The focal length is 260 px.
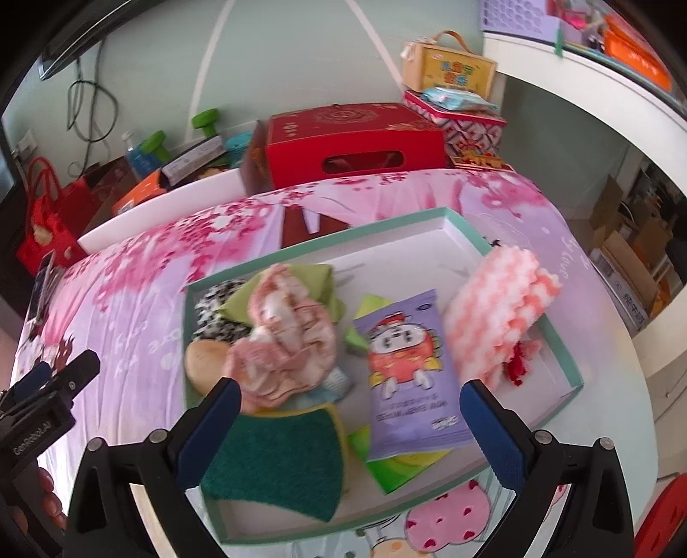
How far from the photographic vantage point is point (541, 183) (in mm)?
804

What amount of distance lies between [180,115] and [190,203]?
1.183 feet

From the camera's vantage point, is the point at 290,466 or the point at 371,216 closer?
the point at 290,466

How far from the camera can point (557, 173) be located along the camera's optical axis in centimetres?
76.1

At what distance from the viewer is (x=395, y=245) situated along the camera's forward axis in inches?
10.72

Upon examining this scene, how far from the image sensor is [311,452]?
128 millimetres

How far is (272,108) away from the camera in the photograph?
0.505 meters

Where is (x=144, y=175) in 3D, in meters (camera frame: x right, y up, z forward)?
(-0.538, 0.337, 0.484)

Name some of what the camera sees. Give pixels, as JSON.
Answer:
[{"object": "yellow carry box", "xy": [449, 71]}]

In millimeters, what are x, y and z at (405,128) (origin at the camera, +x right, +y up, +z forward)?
(105, 322, 401)

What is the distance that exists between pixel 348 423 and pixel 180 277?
0.253 meters

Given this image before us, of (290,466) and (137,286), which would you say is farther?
(137,286)

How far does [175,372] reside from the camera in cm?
20.5

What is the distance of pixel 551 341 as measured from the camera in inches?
6.84

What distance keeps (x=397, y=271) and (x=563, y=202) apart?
1276mm

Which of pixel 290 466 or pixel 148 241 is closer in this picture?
pixel 290 466

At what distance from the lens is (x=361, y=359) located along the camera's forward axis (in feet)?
0.668

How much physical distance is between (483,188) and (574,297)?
8.13 inches
